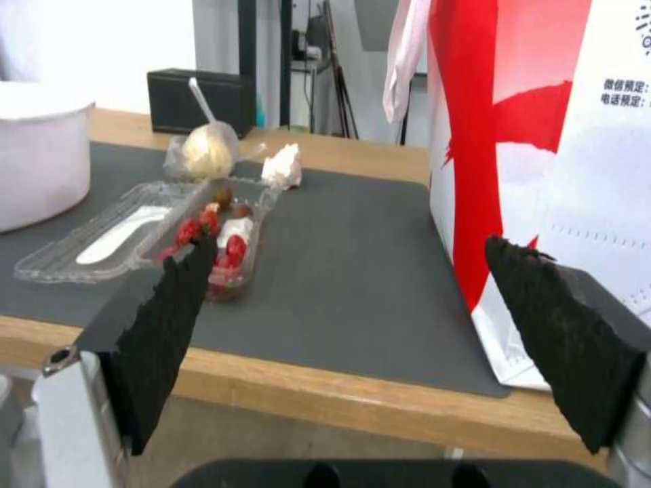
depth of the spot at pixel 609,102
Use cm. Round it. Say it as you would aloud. Nineteen centimetres
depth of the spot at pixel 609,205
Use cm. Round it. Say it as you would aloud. Twenty-one centimetres
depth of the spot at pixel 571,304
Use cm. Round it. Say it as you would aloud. Nine centimetres
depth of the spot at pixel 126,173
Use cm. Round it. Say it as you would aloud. Fifty-two centimetres
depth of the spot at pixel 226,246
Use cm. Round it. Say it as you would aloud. Thirty-six centimetres
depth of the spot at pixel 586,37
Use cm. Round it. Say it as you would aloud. Nineteen centimetres
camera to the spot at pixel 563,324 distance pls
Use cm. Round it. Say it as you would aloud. Nine centimetres
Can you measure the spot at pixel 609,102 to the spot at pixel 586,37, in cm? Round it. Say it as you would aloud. Three centimetres
